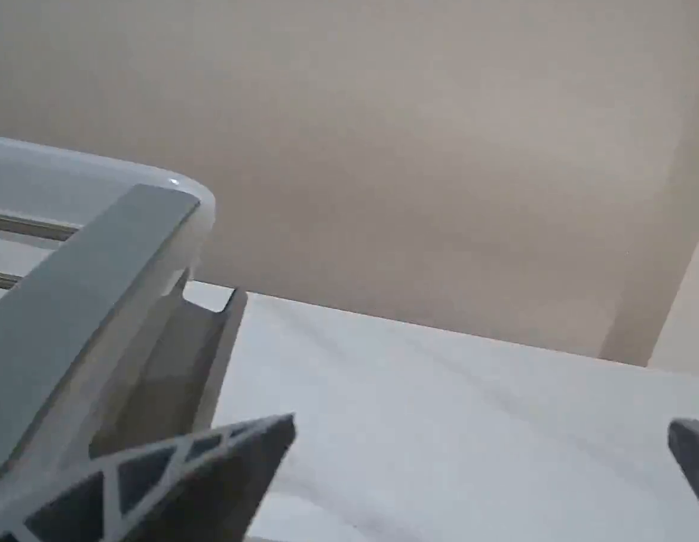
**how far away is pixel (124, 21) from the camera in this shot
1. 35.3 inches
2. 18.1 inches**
1. 35.3 inches

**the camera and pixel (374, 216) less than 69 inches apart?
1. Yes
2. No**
1. Yes

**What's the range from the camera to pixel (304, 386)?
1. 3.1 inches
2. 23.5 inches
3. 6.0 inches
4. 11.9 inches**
2. 23.5 inches

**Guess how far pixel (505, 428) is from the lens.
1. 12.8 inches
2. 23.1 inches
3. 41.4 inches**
2. 23.1 inches

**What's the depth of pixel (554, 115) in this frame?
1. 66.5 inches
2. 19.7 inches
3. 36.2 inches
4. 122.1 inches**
3. 36.2 inches

